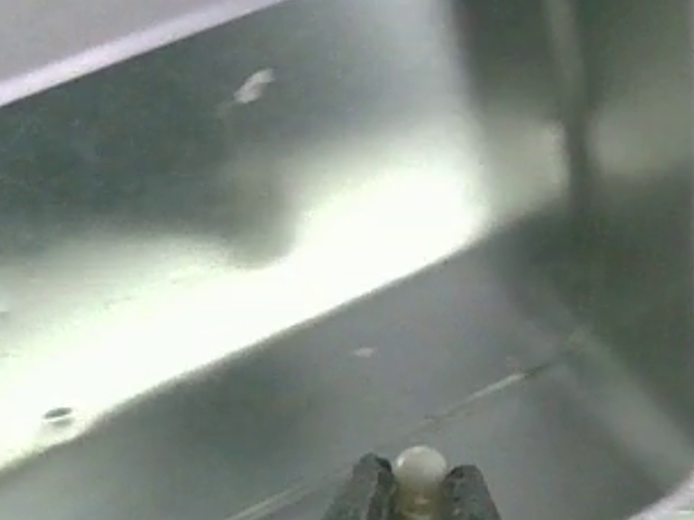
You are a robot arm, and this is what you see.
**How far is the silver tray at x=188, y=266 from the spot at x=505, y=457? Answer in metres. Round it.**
0.07 m

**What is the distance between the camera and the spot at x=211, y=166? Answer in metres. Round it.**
0.16 m

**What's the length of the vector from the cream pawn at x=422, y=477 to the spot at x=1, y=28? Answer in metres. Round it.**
0.07 m

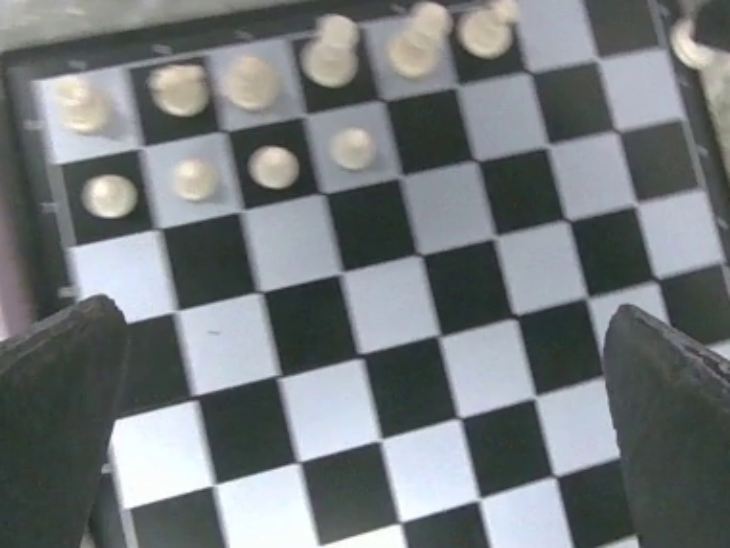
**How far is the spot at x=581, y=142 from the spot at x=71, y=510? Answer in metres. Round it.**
0.26 m

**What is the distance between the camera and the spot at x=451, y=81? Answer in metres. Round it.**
0.33 m

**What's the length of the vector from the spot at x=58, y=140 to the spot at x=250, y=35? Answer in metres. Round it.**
0.08 m

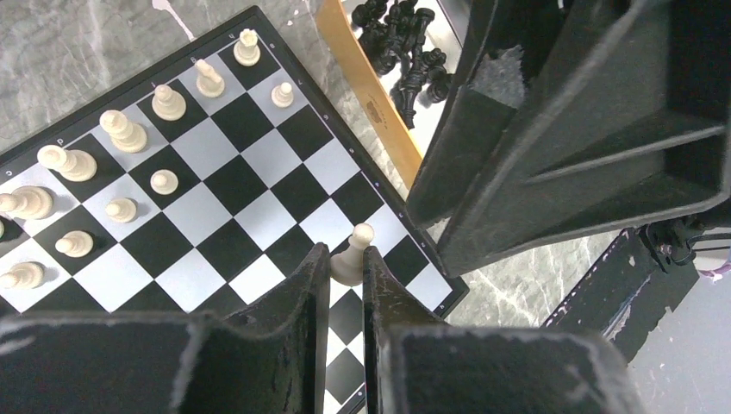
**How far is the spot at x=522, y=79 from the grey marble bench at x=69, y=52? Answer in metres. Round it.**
0.28 m

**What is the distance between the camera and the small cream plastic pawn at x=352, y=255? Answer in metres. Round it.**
0.14 m

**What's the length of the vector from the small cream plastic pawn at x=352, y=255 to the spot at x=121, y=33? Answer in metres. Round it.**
0.24 m

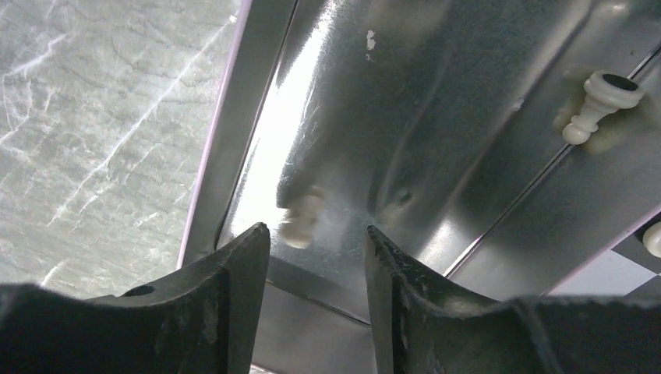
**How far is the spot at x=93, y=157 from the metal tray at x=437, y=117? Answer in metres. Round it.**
0.17 m

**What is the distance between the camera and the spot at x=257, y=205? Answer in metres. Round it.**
0.16 m

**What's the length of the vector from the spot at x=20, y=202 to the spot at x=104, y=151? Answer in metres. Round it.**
0.08 m

